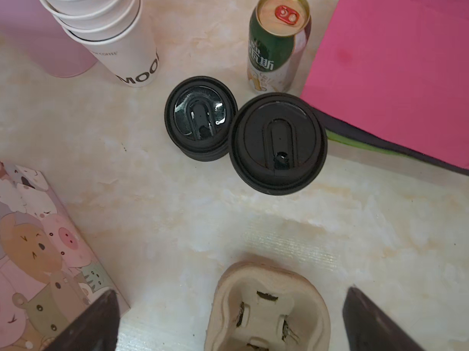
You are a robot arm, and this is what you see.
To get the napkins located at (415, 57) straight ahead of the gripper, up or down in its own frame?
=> Up.
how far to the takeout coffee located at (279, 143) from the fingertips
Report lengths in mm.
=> Approx. 144 mm.
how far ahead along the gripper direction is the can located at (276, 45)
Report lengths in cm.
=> Approx. 21.7 cm.
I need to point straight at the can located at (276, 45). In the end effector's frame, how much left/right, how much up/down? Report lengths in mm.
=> Right: 50 mm, then up: 64 mm.
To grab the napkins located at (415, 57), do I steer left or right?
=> Right.
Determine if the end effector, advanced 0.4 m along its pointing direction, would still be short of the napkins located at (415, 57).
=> No.
